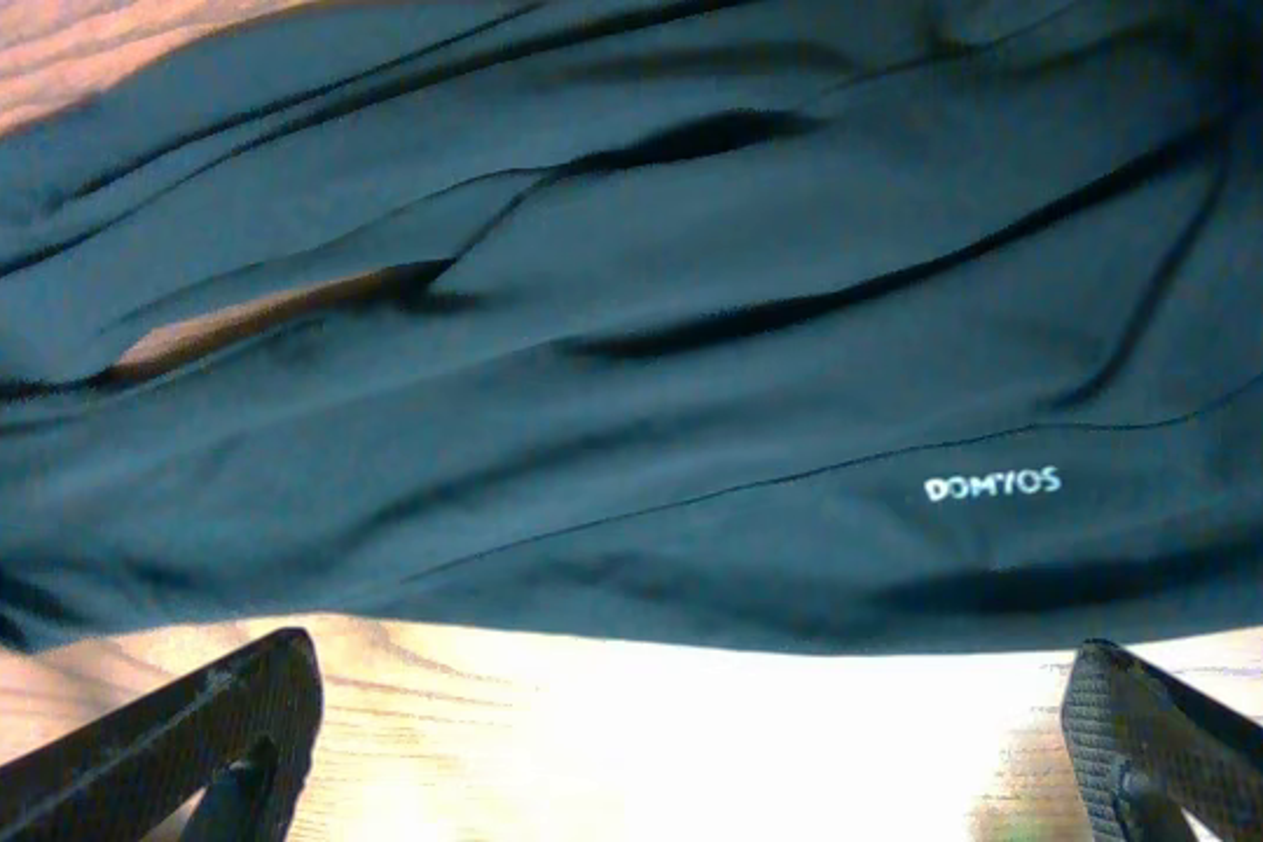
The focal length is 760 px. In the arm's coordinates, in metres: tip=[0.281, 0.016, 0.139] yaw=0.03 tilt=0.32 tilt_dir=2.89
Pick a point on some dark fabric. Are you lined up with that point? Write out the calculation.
Dark fabric: pixel (899, 347)
Spot straight below the gripper: (849, 373)
Gap right in the picture ≈ 0.014 m
Gap up in the picture ≈ 0.010 m
Picture right, in the arm's axes = (cos(yaw), sin(yaw)) = (cos(0.03), sin(0.03)) = (1.000, 0.030)
Picture up, in the arm's axes = (-sin(yaw), cos(yaw)) = (-0.030, 1.000)
Move = gap right * picture right + gap up * picture up = 0.014 * (1.000, 0.030) + 0.010 * (-0.030, 1.000) = (0.014, 0.010) m
Target = tip + move = (0.281, 0.016) + (0.014, 0.010) = (0.295, 0.026) m
Length of the move = sqrt(0.014^2 + 0.010^2) = 0.017 m
Lined up (within 0.02 m)? 0.017 < 0.02, so yes
